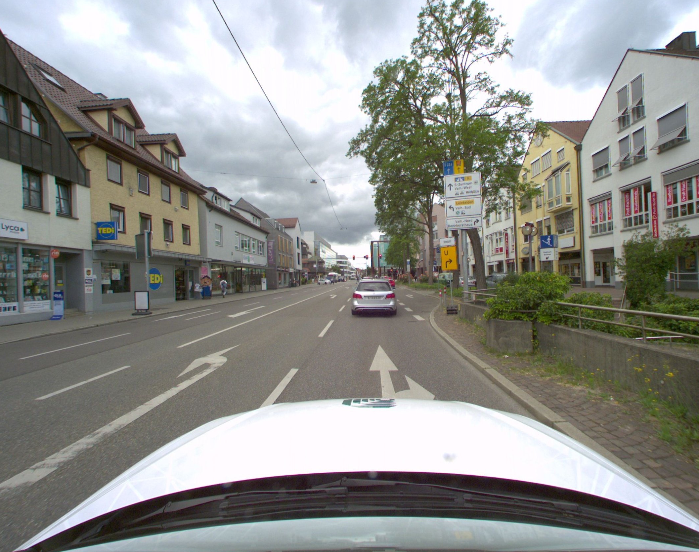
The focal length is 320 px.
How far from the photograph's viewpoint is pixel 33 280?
14624 mm

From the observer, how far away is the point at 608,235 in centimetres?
2288

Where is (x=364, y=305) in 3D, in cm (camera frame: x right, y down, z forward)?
(58, 110, 1200)

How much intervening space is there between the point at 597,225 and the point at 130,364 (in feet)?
100

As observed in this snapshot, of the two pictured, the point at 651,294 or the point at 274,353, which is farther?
the point at 651,294

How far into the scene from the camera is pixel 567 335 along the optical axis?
4768 millimetres

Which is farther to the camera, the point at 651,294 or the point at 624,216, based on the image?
the point at 624,216

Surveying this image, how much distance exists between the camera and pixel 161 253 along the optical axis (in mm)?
20663

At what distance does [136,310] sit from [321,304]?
33.4 ft

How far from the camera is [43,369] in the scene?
5.95m

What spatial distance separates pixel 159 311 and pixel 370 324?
43.8 ft

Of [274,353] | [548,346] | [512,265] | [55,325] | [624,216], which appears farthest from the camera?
[512,265]

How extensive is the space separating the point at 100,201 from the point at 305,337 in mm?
15892

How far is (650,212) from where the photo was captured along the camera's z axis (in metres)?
18.8

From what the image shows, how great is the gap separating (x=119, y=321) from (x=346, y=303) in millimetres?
10557

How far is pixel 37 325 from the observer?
13.0 metres

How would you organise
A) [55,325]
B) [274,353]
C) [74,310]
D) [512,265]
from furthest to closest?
[512,265]
[74,310]
[55,325]
[274,353]

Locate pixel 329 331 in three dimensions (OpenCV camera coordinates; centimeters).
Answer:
(-55, 156, 923)

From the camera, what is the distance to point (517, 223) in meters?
36.6

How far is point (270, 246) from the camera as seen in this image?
44.6 m

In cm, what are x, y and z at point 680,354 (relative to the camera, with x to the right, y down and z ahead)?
(327, 77, 301)

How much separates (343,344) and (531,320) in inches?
157

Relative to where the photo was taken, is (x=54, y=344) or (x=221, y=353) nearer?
(x=221, y=353)
